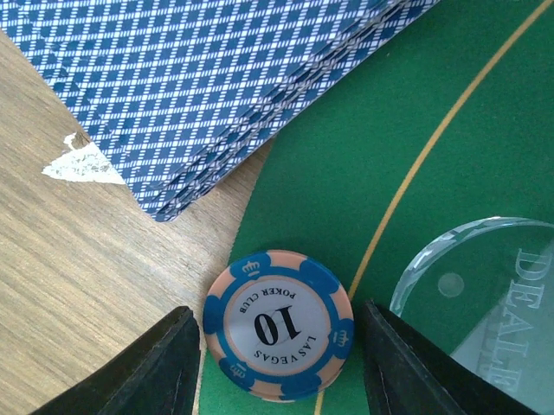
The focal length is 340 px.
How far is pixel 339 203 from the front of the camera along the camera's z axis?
0.092 metres

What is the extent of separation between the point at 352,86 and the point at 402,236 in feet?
0.138

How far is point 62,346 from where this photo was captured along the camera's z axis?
0.109 m

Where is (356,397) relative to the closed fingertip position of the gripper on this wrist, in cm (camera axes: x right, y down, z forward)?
(2.3, 2.3, 0.4)

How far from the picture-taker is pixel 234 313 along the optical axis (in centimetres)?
9.0

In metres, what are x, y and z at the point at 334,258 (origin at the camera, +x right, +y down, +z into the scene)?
(0.016, 0.014, 0.095)

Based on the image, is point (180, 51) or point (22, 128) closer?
point (180, 51)

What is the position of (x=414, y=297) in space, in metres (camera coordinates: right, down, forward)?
(0.038, 0.025, 0.094)

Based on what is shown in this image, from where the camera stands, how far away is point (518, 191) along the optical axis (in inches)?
3.44

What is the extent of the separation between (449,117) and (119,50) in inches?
3.16

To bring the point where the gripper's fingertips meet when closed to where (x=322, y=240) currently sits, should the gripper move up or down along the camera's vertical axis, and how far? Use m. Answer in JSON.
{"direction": "up", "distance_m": 0.024}

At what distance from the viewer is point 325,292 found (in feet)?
0.283

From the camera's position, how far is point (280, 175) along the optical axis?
93 millimetres

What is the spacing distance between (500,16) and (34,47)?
11.2 centimetres

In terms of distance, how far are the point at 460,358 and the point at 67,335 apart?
0.121 m

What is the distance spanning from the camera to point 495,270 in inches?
3.55

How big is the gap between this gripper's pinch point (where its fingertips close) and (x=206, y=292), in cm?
2.4

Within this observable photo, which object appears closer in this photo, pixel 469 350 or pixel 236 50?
pixel 236 50

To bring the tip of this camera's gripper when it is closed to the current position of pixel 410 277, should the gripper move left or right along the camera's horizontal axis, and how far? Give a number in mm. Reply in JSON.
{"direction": "right", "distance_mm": 36}

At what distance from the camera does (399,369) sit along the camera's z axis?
0.071 meters

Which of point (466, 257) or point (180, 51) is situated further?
point (466, 257)

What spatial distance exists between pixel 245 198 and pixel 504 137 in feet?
0.230

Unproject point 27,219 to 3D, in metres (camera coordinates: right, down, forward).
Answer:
(-0.079, 0.003, 0.105)

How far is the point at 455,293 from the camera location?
0.302 ft

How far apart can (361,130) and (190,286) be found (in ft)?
0.220
